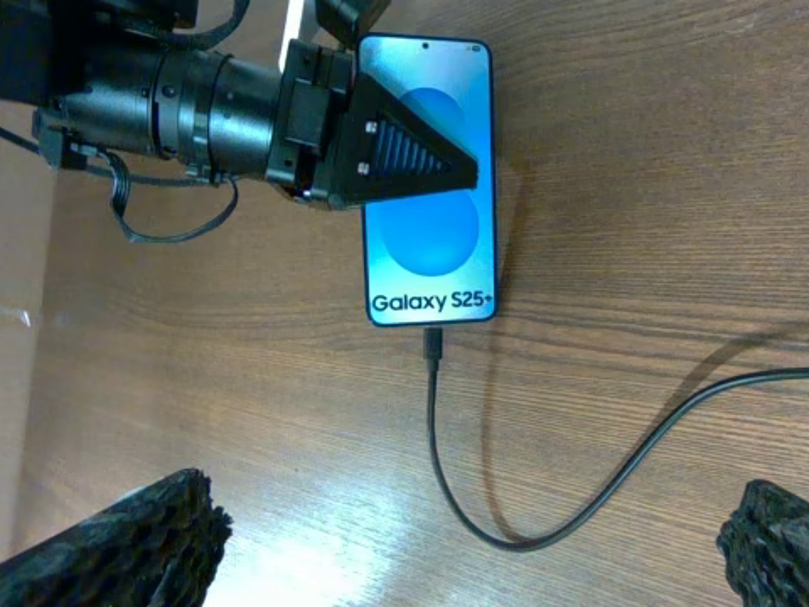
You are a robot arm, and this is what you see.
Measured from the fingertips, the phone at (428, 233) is 224 mm away.
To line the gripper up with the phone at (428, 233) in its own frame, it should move 29 mm left and 21 mm down.
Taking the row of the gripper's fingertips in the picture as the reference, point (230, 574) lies below it.
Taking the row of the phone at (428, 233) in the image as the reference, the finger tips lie below it.
